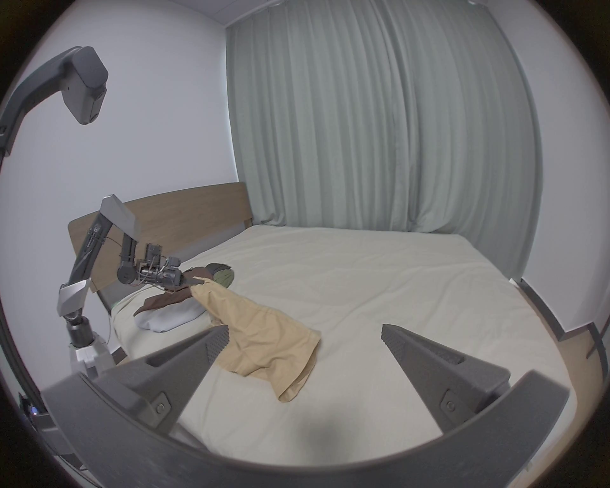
Tell me how far into the scene the spot at [168, 238] sits, measured from the camera. (Unit: mm) Answer: 922 mm
I'd like the distance from the camera to the spot at [214, 136]. (Unit: mm) Answer: 1258 mm
From the spot at [284, 219], how far is the spot at [214, 136] in mm? Answer: 1062 mm
Could you estimate how far the spot at [160, 162] is from the camera in mm? Answer: 864 mm
Is it the spot at [371, 284] or the spot at [281, 241] that's closer to the camera? Answer: the spot at [371, 284]
Camera-to-spot at [284, 219] range in mm? Answer: 1635 mm
